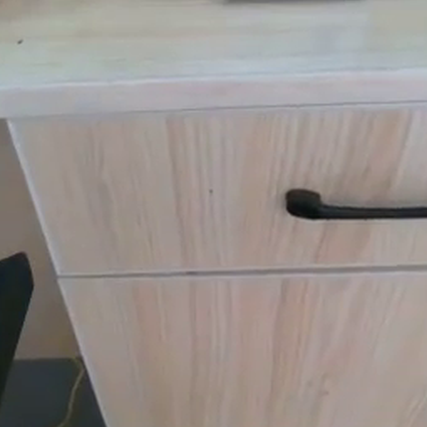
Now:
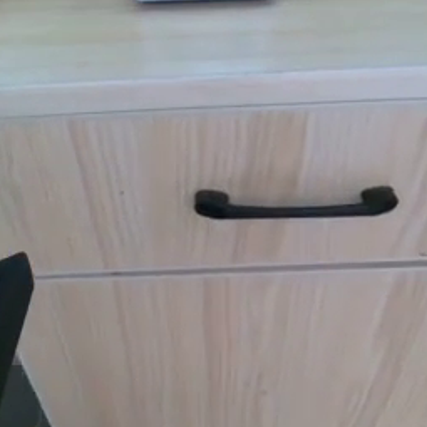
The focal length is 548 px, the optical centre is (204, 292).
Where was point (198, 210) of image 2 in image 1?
[288, 209]
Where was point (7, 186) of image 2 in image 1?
[96, 184]
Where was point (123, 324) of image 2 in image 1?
[190, 323]
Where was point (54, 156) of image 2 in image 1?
[148, 153]
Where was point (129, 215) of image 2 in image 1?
[216, 214]
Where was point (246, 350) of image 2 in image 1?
[311, 351]
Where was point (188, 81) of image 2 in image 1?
[294, 77]
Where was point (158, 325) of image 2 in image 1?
[225, 325]
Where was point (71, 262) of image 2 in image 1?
[148, 260]
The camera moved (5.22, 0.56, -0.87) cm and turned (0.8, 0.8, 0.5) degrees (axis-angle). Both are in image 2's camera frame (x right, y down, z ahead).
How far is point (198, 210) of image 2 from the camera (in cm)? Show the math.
Match in image 1: (288, 209)
Lens distortion: small
Corrected for the turn = (288, 209) rotated by (-0.8, -0.8, -0.5) degrees = (279, 216)
Disparity in x = 279 - 198 = 81 px
Pixels from centre = 279 - 204 = 75 px
Depth = (focal length * move right - pixels from centre * move ahead) / disparity = (548 * 5.22 - 75 * (-0.87)) / 81 = (2860.56 - (-65.25)) / 81 = 2925.81 / 81 = 36.1 cm
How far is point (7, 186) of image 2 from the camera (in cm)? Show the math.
Match in image 1: (96, 184)
Lens distortion: small
Corrected for the turn = (96, 184) rotated by (-0.8, -0.8, -0.5) degrees = (87, 193)
Disparity in x = 87 - 7 = 80 px
Pixels from centre = 87 - 204 = -117 px
Depth = (focal length * move right - pixels from centre * move ahead) / disparity = (548 * 5.22 - (-117) * (-0.87)) / 80 = (2860.56 - 101.79) / 80 = 2758.77 / 80 = 34.5 cm
